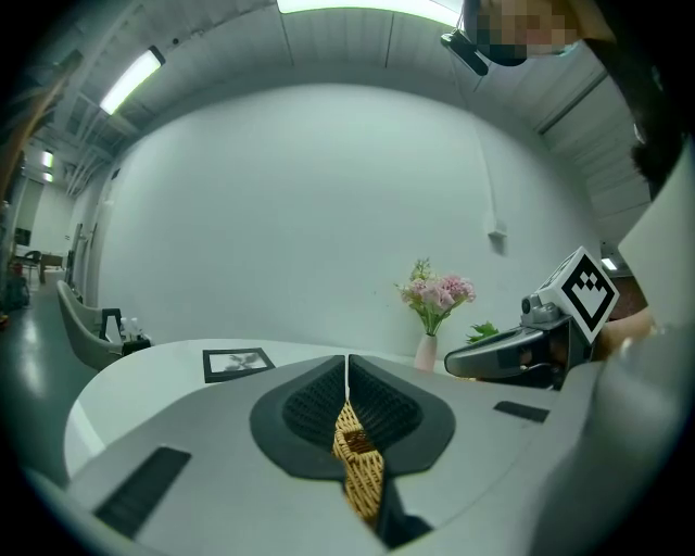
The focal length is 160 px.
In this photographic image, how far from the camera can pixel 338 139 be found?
0.636 metres

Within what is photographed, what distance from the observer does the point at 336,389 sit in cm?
8.8

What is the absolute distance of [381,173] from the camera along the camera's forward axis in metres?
0.623

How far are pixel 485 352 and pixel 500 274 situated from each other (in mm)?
754

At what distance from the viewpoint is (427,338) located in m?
0.424

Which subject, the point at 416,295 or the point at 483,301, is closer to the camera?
the point at 416,295

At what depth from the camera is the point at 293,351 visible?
1.512 feet

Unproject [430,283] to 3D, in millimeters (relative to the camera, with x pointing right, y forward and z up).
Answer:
(204, 379, -18)

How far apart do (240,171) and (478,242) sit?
115.0 cm

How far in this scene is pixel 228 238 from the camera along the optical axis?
60.7 cm

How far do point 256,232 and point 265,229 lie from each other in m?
0.040

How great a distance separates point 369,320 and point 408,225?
0.399 metres

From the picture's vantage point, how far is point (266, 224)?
609 millimetres

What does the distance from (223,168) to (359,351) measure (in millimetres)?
1069

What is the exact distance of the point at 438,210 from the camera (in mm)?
615

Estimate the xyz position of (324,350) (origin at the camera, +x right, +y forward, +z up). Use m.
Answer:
(-0.077, 0.514, -0.244)

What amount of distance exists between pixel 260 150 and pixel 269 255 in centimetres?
55.9

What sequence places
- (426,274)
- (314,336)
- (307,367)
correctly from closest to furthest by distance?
(307,367) → (426,274) → (314,336)

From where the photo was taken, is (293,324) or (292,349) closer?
(292,349)

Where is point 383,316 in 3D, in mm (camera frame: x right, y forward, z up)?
(134, 587, -148)

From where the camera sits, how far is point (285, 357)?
40.8 centimetres

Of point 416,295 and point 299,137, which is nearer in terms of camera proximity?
point 416,295

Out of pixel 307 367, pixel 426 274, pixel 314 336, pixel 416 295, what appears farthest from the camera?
pixel 314 336
